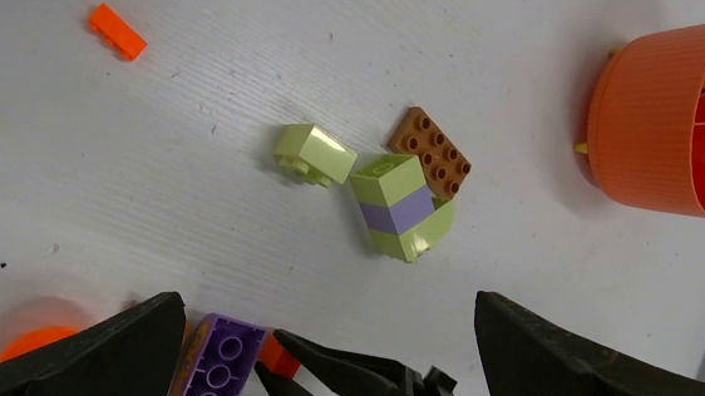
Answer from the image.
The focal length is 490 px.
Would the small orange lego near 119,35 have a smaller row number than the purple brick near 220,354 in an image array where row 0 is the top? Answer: Yes
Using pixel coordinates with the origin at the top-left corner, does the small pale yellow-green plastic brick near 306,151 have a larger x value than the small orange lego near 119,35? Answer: Yes
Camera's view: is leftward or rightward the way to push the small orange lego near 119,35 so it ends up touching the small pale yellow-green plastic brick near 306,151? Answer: Rightward
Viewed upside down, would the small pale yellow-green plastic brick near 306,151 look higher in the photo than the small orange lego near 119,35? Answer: Yes
